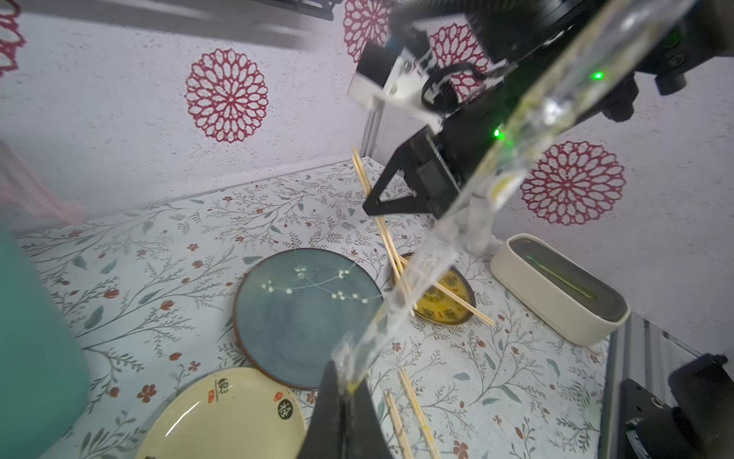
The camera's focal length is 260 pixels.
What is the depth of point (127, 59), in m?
0.390
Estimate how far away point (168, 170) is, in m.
0.506
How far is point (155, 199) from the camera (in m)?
0.512
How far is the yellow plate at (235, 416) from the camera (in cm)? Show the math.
Physical size ≈ 13.2 cm
Opposite edges: (163, 413), (301, 413)
Size in the image = 301 − 163 = 138 px
Depth = focal length × physical size ÷ size in the image = 260 × 13.2 ÷ 138 = 24.9 cm
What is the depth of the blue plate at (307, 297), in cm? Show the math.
Physical size ≈ 20.5 cm
Opposite edges: (254, 364), (343, 256)
Size in the image = √((343 − 254)² + (364 − 256)²) = 140 px
Depth = focal length × physical size ÷ size in the image = 260 × 20.5 ÷ 140 = 38.1 cm
